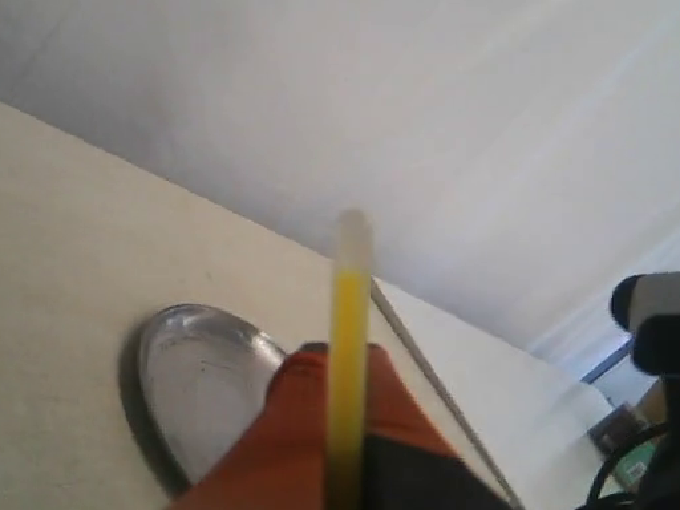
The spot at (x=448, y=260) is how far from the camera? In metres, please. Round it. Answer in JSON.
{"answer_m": 1.54}
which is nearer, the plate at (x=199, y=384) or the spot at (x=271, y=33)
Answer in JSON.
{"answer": "plate at (x=199, y=384)"}
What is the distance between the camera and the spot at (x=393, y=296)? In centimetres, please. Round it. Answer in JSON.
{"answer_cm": 123}
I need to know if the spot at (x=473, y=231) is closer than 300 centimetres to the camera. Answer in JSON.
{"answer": true}
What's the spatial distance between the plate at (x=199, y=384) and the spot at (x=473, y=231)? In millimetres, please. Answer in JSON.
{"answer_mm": 1048}
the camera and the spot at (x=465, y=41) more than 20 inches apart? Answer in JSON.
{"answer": true}
